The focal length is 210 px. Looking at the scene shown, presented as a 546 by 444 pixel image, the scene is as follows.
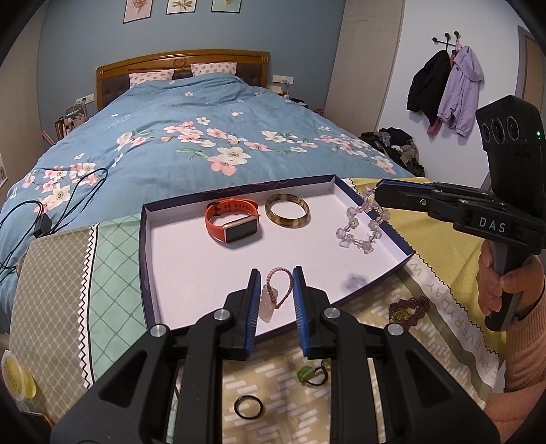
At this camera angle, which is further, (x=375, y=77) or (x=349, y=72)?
(x=349, y=72)

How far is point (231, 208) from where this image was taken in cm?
27.5

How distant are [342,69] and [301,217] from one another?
253.6 cm

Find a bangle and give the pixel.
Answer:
(287, 210)

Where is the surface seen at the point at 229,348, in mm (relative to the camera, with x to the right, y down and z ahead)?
(-17, 46, 65)

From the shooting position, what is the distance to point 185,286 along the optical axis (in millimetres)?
189

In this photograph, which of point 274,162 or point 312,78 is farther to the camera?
point 312,78

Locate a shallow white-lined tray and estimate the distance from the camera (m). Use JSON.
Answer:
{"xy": [177, 263], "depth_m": 0.207}

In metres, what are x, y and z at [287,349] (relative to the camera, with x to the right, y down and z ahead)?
(0.010, 0.113, 0.159)

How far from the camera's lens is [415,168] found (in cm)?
137.8

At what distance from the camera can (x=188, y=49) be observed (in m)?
1.41

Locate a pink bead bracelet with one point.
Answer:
(278,290)

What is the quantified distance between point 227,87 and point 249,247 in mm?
1680

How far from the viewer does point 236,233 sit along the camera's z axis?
235 mm

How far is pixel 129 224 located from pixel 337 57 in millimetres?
2790

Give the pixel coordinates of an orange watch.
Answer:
(232,220)

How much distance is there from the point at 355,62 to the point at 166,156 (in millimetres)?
2337

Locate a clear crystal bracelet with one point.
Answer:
[362, 227]

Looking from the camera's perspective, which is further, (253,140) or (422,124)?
(422,124)

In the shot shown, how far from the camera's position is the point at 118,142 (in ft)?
1.91

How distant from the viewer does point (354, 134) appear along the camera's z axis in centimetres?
208.1

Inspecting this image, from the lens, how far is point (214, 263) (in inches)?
8.48
